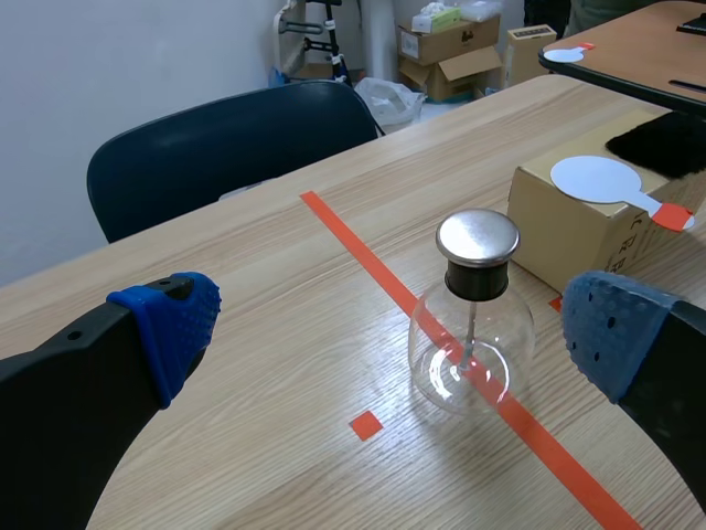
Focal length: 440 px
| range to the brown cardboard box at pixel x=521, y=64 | 1782 mm |
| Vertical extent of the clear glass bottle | 153 mm |
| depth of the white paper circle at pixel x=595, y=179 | 363 mm |
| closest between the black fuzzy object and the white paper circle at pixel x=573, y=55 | the black fuzzy object |
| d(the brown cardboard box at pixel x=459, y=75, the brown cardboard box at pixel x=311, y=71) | 744 mm |
